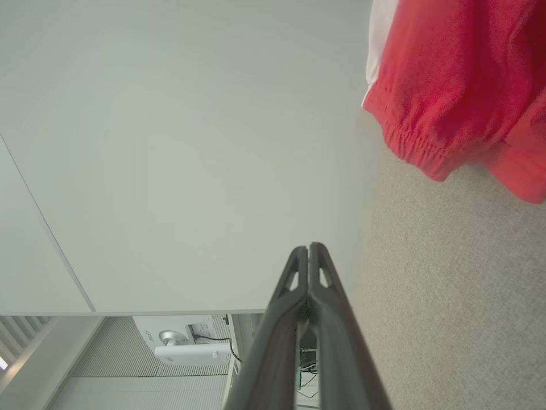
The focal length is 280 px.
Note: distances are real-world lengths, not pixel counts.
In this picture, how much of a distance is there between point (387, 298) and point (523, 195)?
263 mm

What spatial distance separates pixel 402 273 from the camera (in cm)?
29.2

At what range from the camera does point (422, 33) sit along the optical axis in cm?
10.7

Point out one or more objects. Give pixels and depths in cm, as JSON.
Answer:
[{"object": "garment", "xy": [489, 85], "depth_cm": 10.8}]

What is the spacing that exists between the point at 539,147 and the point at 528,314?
0.097 metres

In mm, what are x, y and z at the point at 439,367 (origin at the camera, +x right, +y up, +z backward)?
(144, -141, -216)

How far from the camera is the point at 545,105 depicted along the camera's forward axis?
9.3cm

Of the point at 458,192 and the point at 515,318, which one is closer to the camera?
the point at 515,318

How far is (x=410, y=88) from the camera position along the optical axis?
12.4 cm

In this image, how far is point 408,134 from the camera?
137 millimetres

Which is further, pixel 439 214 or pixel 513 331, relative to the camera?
pixel 439 214

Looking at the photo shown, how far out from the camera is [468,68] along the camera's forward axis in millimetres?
104

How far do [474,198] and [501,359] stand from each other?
4.18 inches

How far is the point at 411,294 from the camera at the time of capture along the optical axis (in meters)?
0.268

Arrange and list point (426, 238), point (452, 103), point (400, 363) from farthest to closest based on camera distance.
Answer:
point (400, 363)
point (426, 238)
point (452, 103)

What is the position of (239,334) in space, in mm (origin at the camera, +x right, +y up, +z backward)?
(-140, -539, -1148)

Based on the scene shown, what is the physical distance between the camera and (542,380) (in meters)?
0.124

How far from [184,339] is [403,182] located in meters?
1.308
